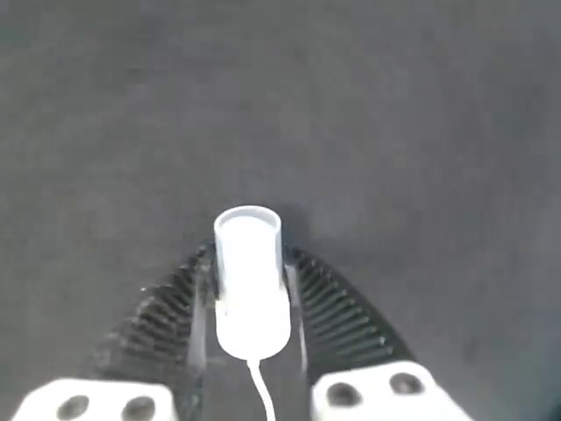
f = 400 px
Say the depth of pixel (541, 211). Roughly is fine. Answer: roughly 14 cm
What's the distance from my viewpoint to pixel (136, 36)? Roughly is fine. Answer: roughly 10 cm
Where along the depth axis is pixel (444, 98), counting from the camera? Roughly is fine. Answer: roughly 12 cm
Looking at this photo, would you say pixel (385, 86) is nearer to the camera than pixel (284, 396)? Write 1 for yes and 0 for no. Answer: 1
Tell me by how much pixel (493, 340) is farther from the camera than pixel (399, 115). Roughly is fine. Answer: roughly 5 cm
